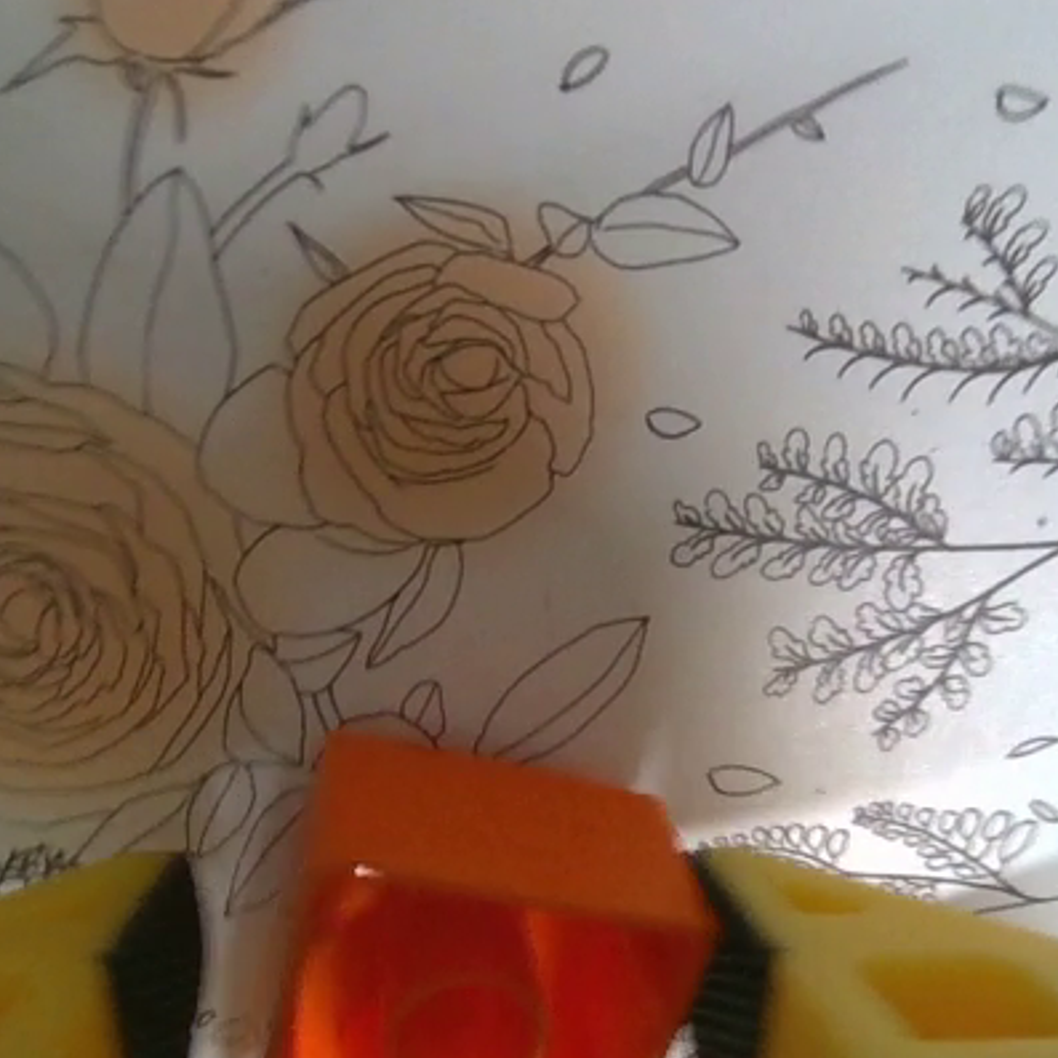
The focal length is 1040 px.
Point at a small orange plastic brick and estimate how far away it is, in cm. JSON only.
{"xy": [502, 936], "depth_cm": 8.2}
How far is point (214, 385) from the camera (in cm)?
8.8
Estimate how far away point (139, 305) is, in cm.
8.5
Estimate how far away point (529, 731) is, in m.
0.10
